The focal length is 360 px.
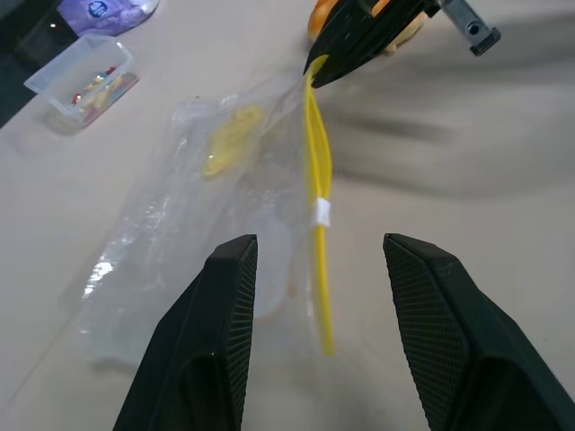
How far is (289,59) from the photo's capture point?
0.31m

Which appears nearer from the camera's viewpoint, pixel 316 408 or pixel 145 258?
pixel 316 408

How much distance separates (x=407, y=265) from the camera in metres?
0.09

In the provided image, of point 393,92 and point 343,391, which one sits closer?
point 343,391

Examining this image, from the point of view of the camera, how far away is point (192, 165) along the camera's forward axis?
0.894 feet

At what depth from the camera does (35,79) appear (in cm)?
41.0

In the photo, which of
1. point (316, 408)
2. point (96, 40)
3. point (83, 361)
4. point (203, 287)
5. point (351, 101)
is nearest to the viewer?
point (203, 287)

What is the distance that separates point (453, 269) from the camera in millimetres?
72

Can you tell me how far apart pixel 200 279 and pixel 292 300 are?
0.11m

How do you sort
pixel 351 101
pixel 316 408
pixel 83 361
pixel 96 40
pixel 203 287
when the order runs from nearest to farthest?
pixel 203 287
pixel 316 408
pixel 83 361
pixel 351 101
pixel 96 40

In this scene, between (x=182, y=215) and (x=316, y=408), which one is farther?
(x=182, y=215)

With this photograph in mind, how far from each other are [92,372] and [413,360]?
189 mm

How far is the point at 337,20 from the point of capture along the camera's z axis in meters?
0.19

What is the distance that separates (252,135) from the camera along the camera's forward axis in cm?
27.0

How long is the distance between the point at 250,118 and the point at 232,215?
0.308 feet

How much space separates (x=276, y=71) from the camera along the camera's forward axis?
0.31m

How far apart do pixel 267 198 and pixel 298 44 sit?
0.17 metres

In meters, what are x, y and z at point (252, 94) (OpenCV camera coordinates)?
(-0.029, -0.105, 0.299)

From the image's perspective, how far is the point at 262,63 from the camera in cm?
32.3

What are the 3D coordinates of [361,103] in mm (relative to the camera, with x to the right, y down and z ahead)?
(53, -81, 250)

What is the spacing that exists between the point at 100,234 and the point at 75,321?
66 millimetres

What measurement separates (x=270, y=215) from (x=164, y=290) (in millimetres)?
78

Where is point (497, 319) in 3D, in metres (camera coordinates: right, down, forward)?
(0.037, 0.018, 0.062)
